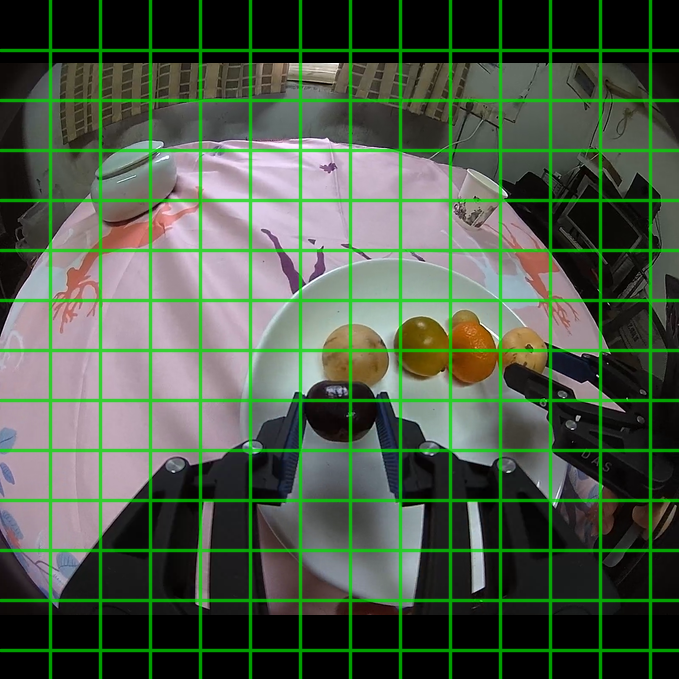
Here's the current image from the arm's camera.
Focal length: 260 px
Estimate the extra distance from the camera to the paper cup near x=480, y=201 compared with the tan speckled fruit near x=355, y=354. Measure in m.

~0.153 m

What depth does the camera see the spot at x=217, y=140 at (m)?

~0.694 m

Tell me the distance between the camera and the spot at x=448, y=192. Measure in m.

~0.403 m

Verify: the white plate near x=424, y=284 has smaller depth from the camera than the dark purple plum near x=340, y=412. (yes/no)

no

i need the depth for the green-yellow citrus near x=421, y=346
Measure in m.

~0.164 m

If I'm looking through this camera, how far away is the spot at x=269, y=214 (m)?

~0.273 m

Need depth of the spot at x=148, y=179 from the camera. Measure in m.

~0.220 m

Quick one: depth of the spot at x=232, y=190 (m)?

~0.291 m

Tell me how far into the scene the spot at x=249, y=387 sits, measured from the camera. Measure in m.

~0.131 m

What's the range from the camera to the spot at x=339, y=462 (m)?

~0.144 m

